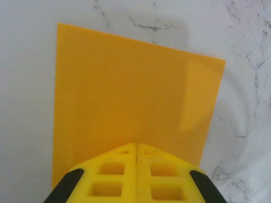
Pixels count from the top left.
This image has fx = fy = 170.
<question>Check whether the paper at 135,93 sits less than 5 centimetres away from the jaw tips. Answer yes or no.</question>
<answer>Yes.</answer>
